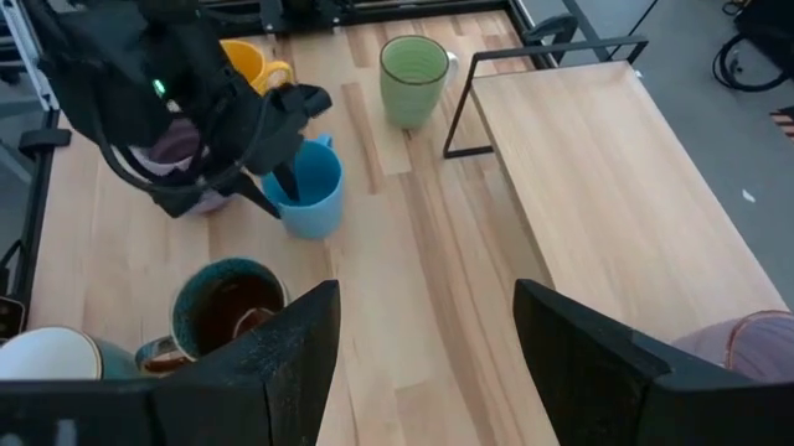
Q: Horizontal centring check: should the dark mug seen at (232,296) move left or right, with the camera held still?
A: Right.
Q: with the blue mug seen at (310,214) as reference, is the dark mug seen at (232,296) up or down in the image
A: Down.
Q: From the gripper, is the blue mug seen at (310,214) toward the right or left edge of the image?
A: Left.
